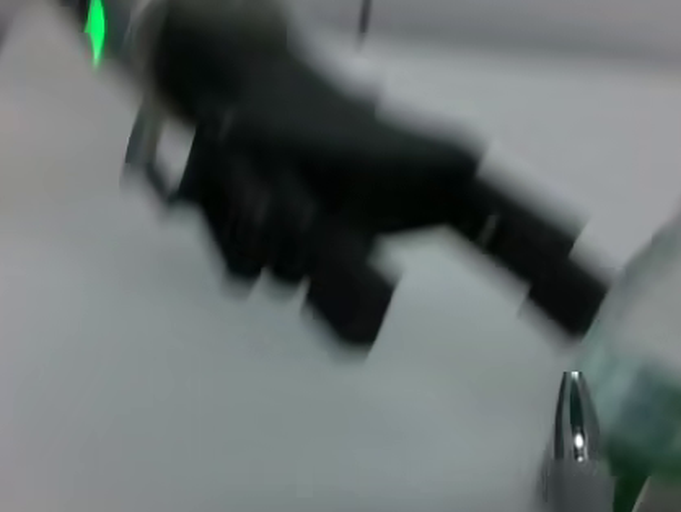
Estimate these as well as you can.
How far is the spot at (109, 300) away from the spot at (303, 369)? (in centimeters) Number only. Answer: 10.2
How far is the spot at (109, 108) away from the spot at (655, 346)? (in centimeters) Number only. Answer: 40.6
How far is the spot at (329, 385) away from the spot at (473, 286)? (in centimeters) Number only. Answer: 11.0
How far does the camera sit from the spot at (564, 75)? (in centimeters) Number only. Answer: 71.1
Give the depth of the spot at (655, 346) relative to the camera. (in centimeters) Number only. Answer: 31.1
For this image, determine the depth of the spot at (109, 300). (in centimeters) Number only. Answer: 48.0
